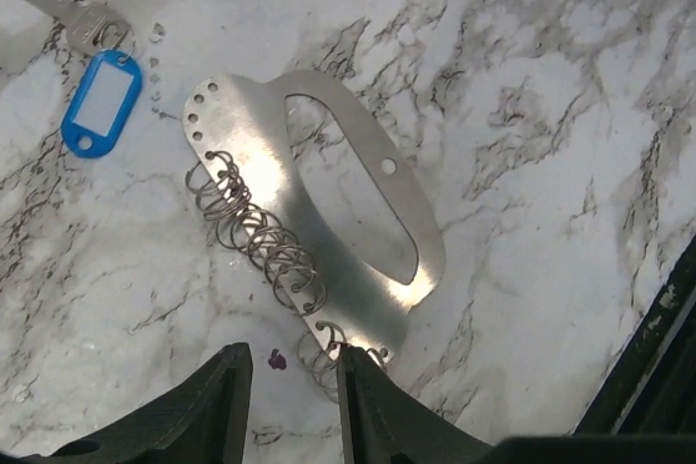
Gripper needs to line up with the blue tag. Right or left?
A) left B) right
A) left

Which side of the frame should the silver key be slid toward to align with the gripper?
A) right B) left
A) right

